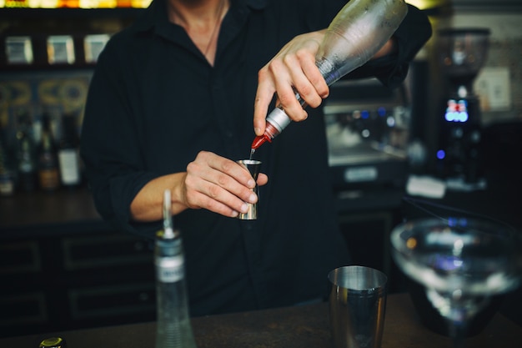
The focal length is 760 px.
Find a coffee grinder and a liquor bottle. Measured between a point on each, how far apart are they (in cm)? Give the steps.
Coffee grinder: at (459, 103), depth ≈ 256.4 cm
Liquor bottle: at (26, 155), depth ≈ 271.2 cm
Offset in the image plane ≈ 151.4 cm
Depth offset = 271.2 - 256.4 = 14.8 cm
Straight-line distance = √(offset in the image plane² + depth offset²) = √(151.4² + 14.8²) = 152.1 cm
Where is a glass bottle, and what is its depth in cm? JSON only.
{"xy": [47, 158], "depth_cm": 267.8}
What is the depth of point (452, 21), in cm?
282.2
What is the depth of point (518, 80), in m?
2.892
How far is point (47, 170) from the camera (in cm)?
268.2
